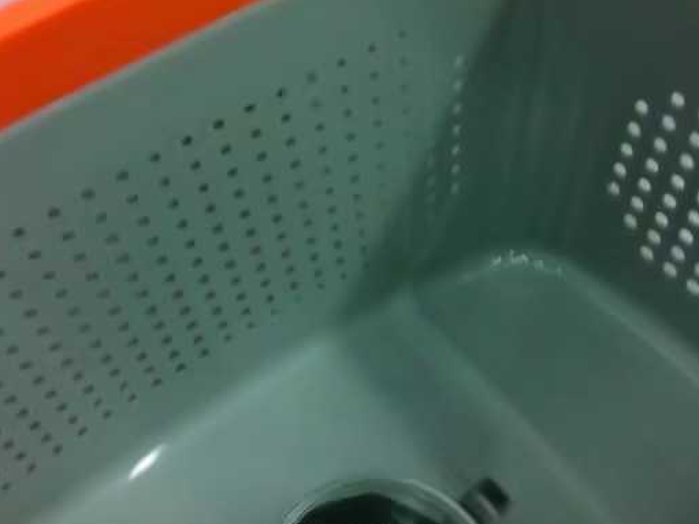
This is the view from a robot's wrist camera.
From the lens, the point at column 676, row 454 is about 367mm away.
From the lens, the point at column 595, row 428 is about 375mm away.
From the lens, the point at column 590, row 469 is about 365mm away.
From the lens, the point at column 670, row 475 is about 362mm away.
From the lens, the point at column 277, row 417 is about 383mm away.
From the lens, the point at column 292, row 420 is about 382mm away.
